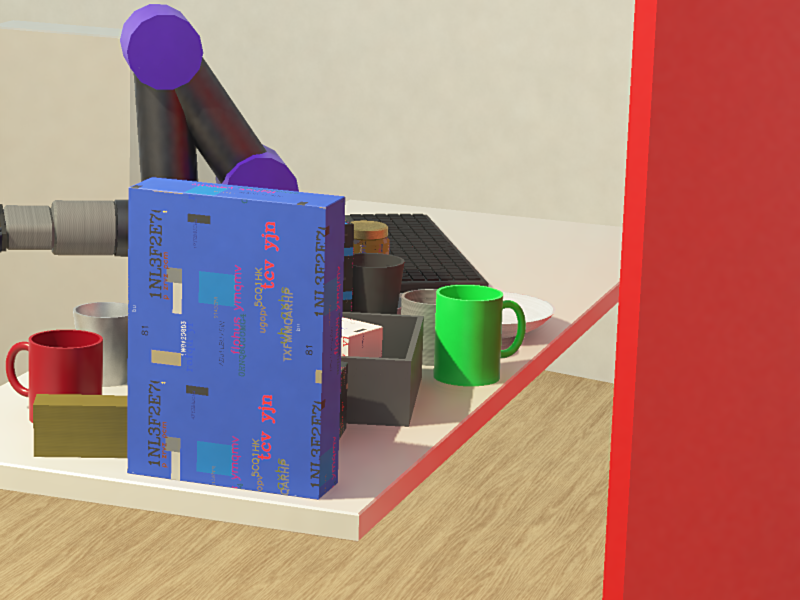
| how much farther the keyboard located at (424, 252) is than the mug located at (59, 364) | 0.82 metres. |
| farther from camera (point (350, 268) vs the box located at (235, 336)) | Point (350, 268). |
| the block located at (80, 426) z distance from camera | 2.53 metres. |
| camera depth of point (750, 141) | 2.70 metres. |
| point (180, 386) range from camera | 2.45 metres. |
| point (403, 545) compared to point (690, 533), nearer | Point (690, 533). |
| point (415, 335) depth | 2.77 metres. |
| point (288, 434) observed depth | 2.43 metres. |
